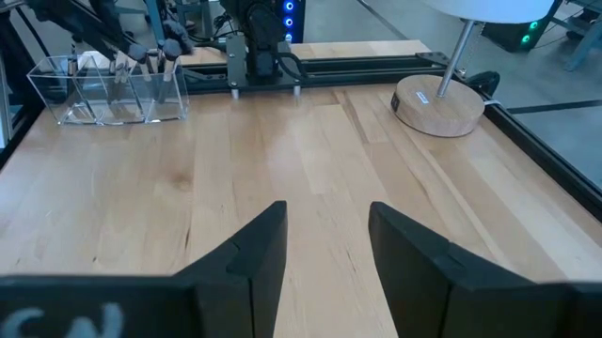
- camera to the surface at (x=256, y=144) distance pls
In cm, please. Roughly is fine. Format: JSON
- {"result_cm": 44}
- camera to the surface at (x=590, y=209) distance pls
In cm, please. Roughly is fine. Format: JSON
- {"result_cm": 38}
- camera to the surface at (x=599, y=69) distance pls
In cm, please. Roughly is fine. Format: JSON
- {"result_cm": 263}
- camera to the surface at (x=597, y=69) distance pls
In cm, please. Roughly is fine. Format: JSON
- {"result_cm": 263}
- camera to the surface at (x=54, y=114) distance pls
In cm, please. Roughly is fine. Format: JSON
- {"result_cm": 46}
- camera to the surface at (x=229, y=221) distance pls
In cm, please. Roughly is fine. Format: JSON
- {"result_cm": 34}
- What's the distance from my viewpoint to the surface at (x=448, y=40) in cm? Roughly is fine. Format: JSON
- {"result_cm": 296}
